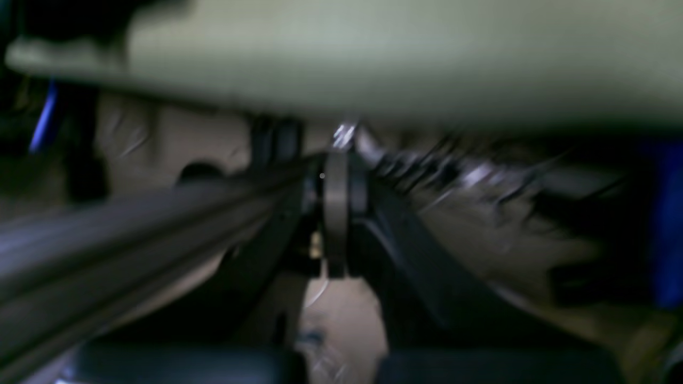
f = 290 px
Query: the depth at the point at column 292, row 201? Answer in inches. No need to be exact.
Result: 4
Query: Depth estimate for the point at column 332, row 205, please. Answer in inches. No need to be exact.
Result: 4
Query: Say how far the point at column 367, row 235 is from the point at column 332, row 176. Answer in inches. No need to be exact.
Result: 1
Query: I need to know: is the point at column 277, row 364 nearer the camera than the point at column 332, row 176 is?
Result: yes
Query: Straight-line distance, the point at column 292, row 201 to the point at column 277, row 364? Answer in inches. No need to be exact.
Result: 2
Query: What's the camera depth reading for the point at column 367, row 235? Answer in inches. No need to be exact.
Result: 3
